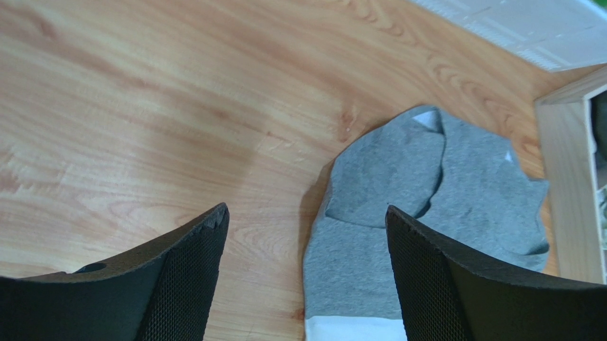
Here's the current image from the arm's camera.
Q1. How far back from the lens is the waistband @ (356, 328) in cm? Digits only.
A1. 29.3

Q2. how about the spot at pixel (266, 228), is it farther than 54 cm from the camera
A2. Nope.

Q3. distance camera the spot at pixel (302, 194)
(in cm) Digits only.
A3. 25.7

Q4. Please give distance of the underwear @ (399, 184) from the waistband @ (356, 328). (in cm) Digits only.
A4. 14.3

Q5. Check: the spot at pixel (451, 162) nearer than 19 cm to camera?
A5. Nope.

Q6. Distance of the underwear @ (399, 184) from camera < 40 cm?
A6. Yep.

